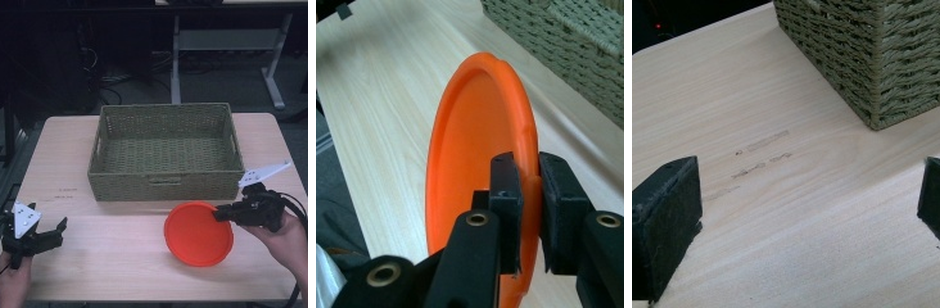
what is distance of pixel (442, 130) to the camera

Approximately 23.7 centimetres.

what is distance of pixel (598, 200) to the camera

Approximately 21.6 centimetres.

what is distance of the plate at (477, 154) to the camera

Approximately 20.1 centimetres.

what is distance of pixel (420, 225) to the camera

Approximately 26.1 centimetres.

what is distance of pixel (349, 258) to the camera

Approximately 36.6 centimetres.

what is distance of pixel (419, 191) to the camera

Approximately 27.9 centimetres.

